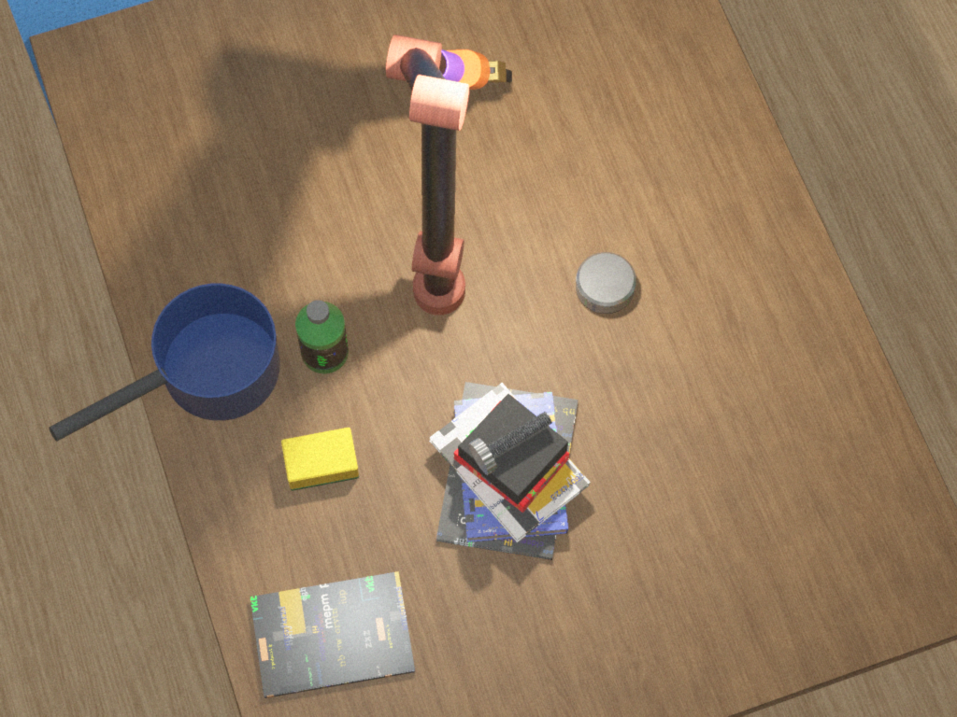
Question: How much distance separates the camera from the can at (606, 283)?
Answer: 9 ft

Question: I'd like the distance from the camera to point (316, 674).
Answer: 9 ft

Question: What distance is the pot at (203, 358) from the camera at?
Answer: 9 ft

Question: Guess how far the book at (332, 635) is from the lens.
Answer: 9 ft

Question: Where along the depth axis is the bottle at (321, 337), counting from the camera?
Answer: 9 ft

Question: From the camera, how far is point (527, 432)?
Answer: 9 ft

Question: Depth of point (149, 219) from the viewer?
Answer: 10 ft

